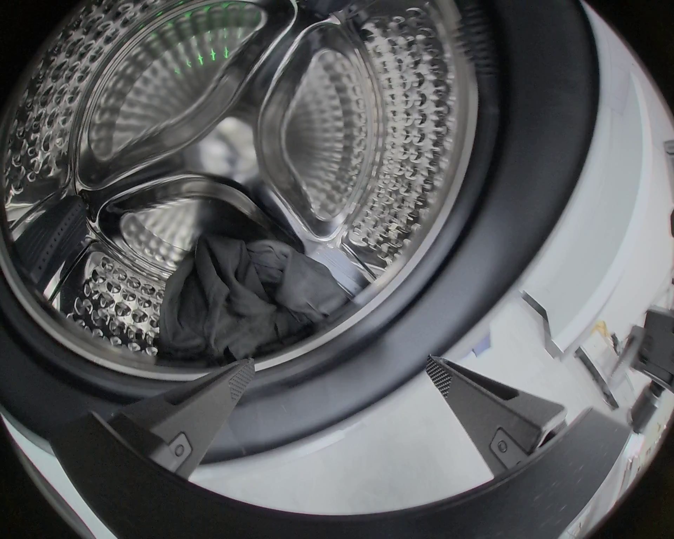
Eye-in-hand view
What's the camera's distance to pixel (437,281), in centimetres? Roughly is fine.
About 12 centimetres.
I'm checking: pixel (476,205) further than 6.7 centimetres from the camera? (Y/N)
Y
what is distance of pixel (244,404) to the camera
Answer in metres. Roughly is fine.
I'd say 0.11 metres.
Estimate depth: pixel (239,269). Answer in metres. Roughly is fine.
It's 0.17 metres away.
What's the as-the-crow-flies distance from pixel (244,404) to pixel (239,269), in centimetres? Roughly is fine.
They're about 12 centimetres apart.
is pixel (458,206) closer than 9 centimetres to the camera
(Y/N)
N
